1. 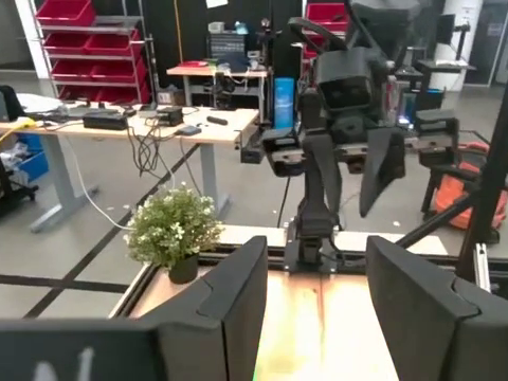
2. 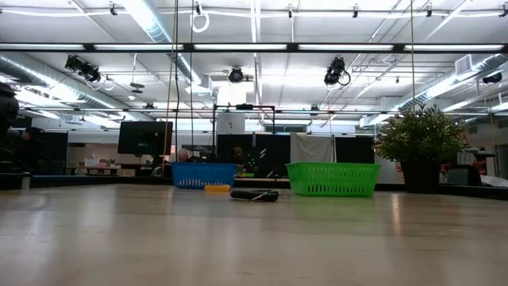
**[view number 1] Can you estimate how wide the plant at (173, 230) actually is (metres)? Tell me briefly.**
In reality, the plant at (173, 230) is 0.161 m wide.

